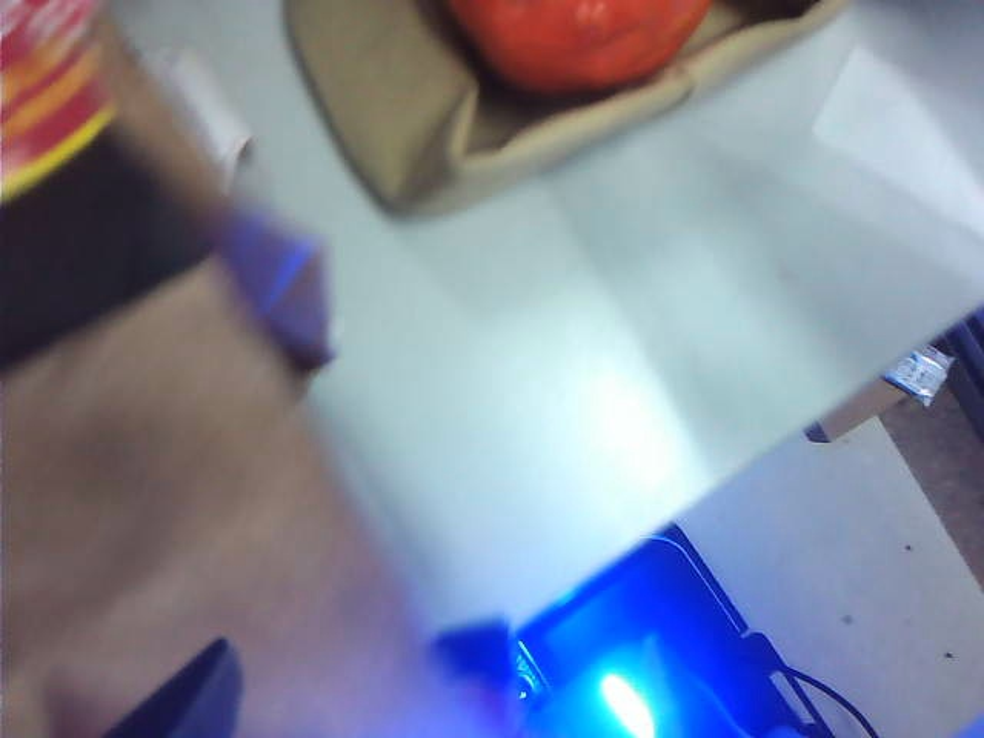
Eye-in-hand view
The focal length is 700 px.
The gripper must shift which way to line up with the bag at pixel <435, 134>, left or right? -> left
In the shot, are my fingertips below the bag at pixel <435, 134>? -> yes
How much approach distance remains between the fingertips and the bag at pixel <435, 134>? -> 0.157 m
